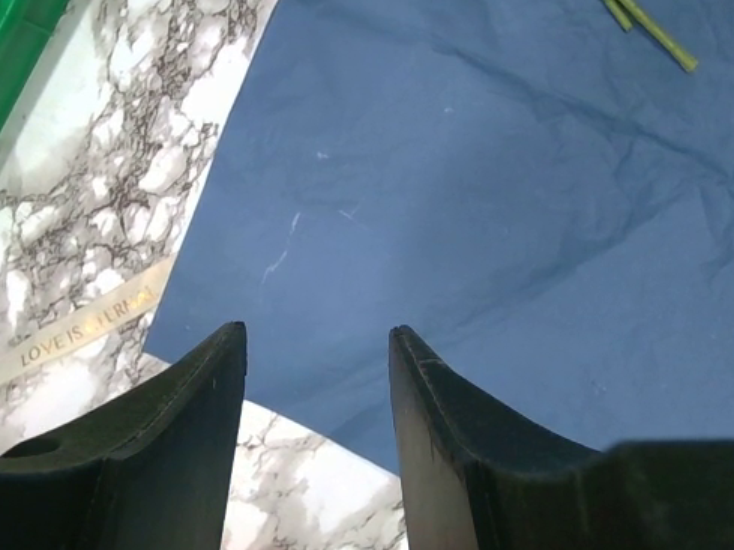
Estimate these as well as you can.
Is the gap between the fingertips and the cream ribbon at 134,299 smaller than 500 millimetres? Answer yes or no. Yes.
